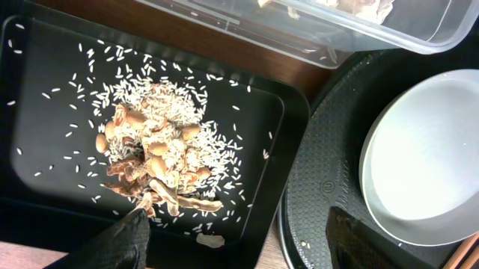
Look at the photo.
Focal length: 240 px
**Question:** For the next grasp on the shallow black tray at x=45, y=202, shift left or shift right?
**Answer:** left

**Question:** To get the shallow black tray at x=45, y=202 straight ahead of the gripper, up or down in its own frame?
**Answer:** down

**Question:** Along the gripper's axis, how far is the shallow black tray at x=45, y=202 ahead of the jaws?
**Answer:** 10.8cm

